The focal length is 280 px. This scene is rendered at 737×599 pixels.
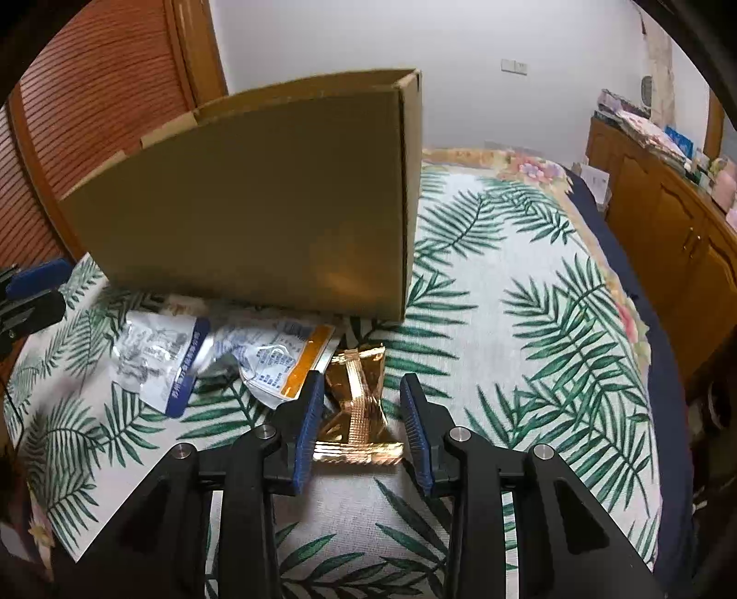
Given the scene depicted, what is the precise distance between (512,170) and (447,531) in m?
1.132

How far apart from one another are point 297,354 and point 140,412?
0.121 m

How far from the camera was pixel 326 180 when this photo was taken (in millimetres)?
100

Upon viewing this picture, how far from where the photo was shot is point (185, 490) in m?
0.051

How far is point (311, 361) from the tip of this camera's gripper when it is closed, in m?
0.029

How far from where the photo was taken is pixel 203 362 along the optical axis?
142 millimetres

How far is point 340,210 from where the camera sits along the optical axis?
11.0 cm

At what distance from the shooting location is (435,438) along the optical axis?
7.9 cm

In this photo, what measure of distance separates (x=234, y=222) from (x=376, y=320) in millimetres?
95

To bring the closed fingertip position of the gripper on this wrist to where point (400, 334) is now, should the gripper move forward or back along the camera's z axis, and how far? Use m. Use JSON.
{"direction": "forward", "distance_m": 0.030}

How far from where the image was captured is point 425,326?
16.0 centimetres

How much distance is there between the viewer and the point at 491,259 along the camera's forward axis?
7.57 inches

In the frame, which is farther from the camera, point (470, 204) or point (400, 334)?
point (470, 204)

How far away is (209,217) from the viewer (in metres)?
0.123

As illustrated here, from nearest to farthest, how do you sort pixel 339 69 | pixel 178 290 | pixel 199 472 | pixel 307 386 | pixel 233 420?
pixel 199 472, pixel 307 386, pixel 233 420, pixel 178 290, pixel 339 69

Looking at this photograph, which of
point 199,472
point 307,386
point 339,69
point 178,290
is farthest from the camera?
point 339,69

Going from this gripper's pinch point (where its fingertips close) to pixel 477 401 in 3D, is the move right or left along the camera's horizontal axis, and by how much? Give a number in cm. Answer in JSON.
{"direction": "right", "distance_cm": 5.7}

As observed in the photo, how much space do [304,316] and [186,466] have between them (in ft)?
0.389

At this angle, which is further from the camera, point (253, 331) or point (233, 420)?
point (253, 331)

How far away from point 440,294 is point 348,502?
0.430 feet

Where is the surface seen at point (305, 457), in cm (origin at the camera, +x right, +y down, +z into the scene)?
(-1.7, 4.7, 7.8)

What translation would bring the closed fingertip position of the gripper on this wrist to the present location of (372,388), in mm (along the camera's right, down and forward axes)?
(4, 1, -3)

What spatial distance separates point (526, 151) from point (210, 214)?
210.5 centimetres

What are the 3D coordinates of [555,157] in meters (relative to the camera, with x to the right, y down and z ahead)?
(1.376, -1.048, 1.450)

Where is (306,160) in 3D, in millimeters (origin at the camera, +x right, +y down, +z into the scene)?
(-20, -54, 94)

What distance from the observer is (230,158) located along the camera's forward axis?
0.096m

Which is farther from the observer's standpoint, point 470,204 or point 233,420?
point 470,204
